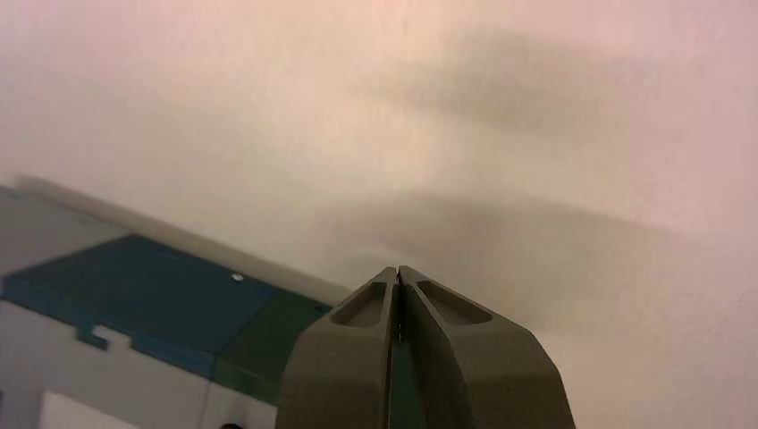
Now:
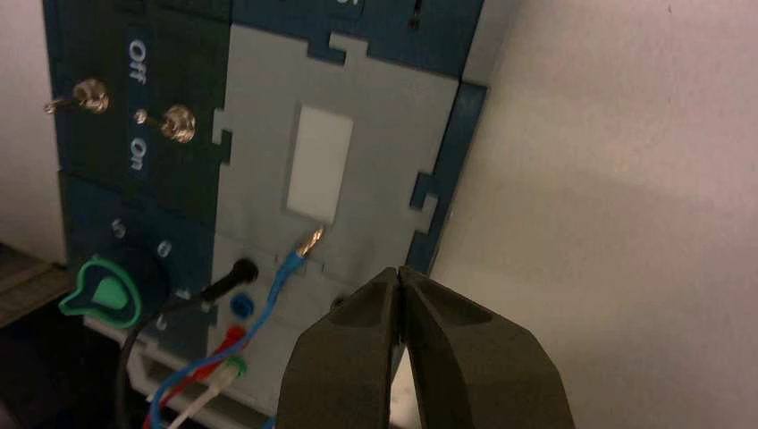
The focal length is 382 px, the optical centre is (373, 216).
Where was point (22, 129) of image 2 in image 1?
out of view
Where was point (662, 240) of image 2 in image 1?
out of view
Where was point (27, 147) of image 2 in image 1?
out of view
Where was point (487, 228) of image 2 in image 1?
out of view
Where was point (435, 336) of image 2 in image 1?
on the gripper
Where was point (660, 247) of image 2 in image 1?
out of view
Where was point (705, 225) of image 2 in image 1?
out of view
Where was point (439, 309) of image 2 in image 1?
on the gripper
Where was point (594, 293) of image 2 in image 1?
out of view
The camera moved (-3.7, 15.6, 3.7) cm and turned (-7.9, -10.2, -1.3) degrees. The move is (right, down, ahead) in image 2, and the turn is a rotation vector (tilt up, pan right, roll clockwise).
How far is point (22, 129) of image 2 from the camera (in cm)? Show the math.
Same point in image 1: out of view, so can't triangulate
Depth ≈ 35.8 cm
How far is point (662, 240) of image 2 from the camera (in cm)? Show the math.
Same point in image 1: out of view, so can't triangulate
Depth ≈ 20.8 cm
